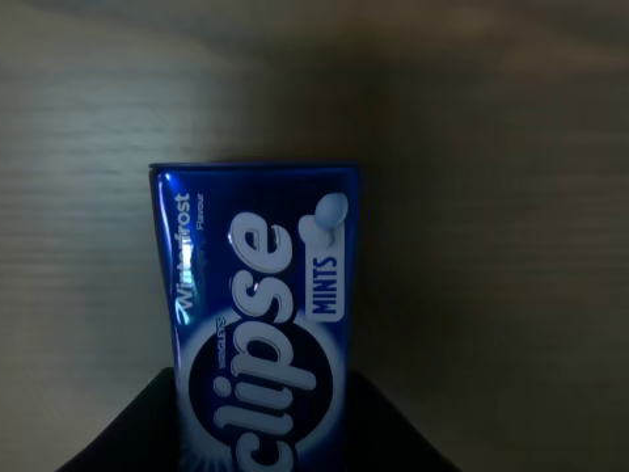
distance between the surface at (104, 272) and the glossy rectangular blue mint box at (253, 327):
63 mm
estimated 3D distance, the surface at (212, 33) to the surface at (110, 358):
92 mm
the surface at (110, 358) vs the glossy rectangular blue mint box at (253, 327) nearer:
The glossy rectangular blue mint box at (253, 327)
greater camera distance (the surface at (212, 33), the surface at (599, 237)):
The surface at (599, 237)
the surface at (366, 143) z distance from camera:
113 mm
